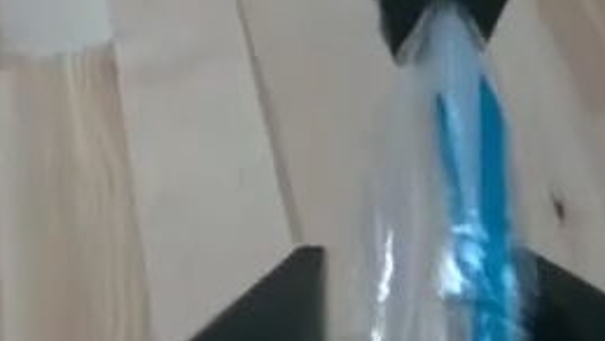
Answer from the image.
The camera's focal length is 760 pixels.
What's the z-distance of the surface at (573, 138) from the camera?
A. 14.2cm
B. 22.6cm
B. 22.6cm

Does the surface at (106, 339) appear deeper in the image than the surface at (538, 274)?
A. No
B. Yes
B. Yes

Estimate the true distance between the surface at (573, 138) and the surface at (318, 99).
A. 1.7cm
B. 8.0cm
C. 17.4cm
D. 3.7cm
B. 8.0cm

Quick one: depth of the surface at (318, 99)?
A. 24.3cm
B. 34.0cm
A. 24.3cm

